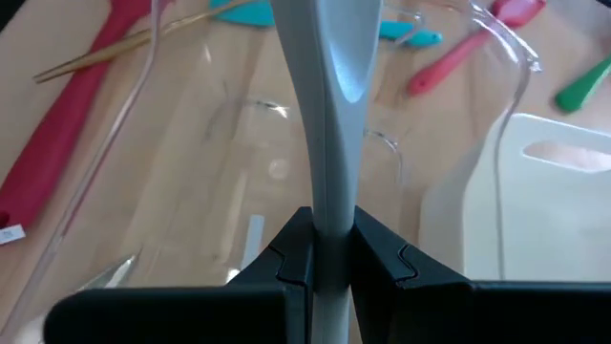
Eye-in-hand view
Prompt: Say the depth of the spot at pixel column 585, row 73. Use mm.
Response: 296 millimeters

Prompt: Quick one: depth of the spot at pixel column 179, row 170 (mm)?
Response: 208 millimeters

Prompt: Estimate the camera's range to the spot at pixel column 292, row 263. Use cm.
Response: 6.6 centimeters

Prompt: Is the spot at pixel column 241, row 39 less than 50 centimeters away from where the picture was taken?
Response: Yep

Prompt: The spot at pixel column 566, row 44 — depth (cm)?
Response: 31.0 centimeters

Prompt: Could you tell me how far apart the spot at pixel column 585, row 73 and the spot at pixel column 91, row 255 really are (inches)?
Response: 17.2 inches

